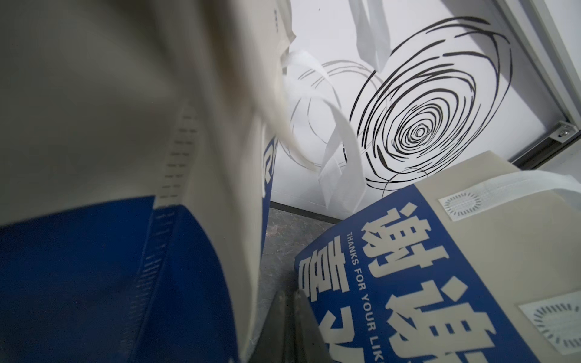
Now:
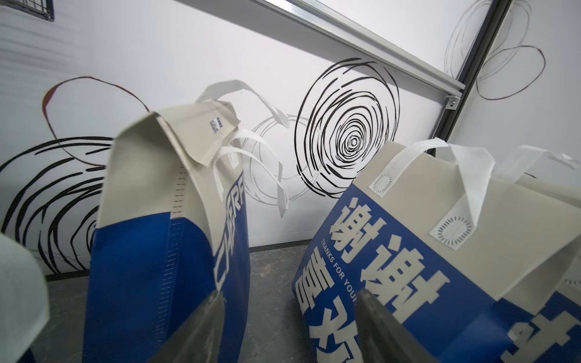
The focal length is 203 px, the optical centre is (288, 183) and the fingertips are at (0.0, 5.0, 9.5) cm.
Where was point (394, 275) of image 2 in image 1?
[438, 328]
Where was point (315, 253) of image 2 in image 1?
[335, 243]
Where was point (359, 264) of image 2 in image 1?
[391, 287]
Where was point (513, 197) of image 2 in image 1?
out of view
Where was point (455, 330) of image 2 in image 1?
out of view
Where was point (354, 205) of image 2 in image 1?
[408, 213]
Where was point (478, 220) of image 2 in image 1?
out of view
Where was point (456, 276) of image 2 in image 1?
out of view
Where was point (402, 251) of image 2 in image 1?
[462, 305]
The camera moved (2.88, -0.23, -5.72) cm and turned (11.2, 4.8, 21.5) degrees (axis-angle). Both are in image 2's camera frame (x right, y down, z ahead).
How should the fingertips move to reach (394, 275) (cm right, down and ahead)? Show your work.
Same point in image 1: (438, 328)
Lens distortion: small
Corrected for the turn = (438, 328) rotated by (-11.2, -4.8, -21.5) degrees = (484, 311)
Disparity in x = 484 - 394 = 90 px
Pixels from centre = 484 - 288 = 196 px
Depth = (focal length * move right - pixels from centre * move ahead) / disparity = (203 * 2.88 - 196 * (-5.72)) / 90 = (584.64 - (-1121.12)) / 90 = 1705.76 / 90 = 19.0 cm
Right of the camera ≈ 9.9 cm
Down from the camera ≈ 8.0 cm
From the fingertips = (right, down, depth) - fingertips = (9.9, 8.0, 19.0) - (0.0, 5.0, 9.5) = (9.9, 3.0, 9.5) cm
Between the fingers? no
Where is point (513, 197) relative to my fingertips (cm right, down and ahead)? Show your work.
Same point in image 1: out of view, so can't triangulate
Estimated depth ≈ 15.9 cm
Right of the camera = (x - centre x) * depth / focal length = (513 - 288) * 15.9 / 203 = 17.6 cm
Down from the camera = (y - centre y) * depth / focal length = (197 - 183) * 15.9 / 203 = 1.1 cm
From the fingertips = (right, down, depth) - fingertips = (17.6, 1.1, 15.9) - (0.0, 5.0, 9.5) = (17.6, -3.9, 6.4) cm
Between the fingers? no
